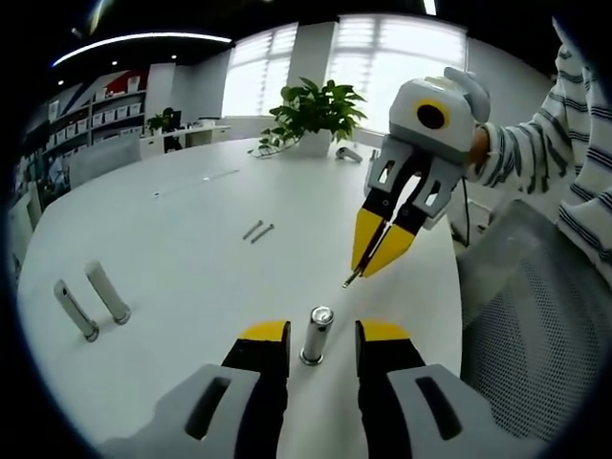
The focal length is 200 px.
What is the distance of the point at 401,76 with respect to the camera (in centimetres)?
173.5

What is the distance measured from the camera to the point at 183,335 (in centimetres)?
13.0

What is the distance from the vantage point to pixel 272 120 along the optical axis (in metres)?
2.732

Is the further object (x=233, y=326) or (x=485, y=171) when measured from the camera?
(x=485, y=171)

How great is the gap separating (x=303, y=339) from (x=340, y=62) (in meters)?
2.966

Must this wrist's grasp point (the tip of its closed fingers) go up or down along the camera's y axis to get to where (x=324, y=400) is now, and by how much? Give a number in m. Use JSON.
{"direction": "down", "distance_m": 0.062}

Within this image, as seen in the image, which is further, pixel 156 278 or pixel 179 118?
pixel 179 118

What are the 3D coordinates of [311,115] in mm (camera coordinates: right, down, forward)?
(-31, -478, 717)

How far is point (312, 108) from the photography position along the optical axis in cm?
70.7

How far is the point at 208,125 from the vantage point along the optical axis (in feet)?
9.138

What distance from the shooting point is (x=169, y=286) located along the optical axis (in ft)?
0.554

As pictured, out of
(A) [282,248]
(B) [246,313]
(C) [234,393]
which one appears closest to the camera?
(C) [234,393]

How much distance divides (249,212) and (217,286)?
6.58 inches

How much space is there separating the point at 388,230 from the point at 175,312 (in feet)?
0.670

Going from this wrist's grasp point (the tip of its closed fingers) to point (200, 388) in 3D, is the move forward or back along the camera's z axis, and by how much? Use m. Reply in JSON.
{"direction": "back", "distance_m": 0.074}

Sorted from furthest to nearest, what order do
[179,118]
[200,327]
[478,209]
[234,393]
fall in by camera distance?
[179,118], [478,209], [200,327], [234,393]

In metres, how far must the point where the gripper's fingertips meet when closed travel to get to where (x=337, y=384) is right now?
0.057

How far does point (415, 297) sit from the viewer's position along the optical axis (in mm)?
213

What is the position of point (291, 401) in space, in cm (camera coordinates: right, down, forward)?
(-2.0, 11.9, 10.7)

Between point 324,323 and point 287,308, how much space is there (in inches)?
3.39

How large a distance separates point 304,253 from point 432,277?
0.182m

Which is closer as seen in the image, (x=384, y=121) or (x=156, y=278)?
(x=156, y=278)

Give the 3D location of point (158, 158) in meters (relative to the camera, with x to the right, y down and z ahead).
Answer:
(-0.720, -0.340, 0.648)

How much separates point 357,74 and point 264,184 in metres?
2.494

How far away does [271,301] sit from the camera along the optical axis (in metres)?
0.185

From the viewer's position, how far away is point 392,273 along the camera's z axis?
24.9cm

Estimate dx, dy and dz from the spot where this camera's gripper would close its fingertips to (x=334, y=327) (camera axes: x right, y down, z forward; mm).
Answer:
(10, 26, 55)
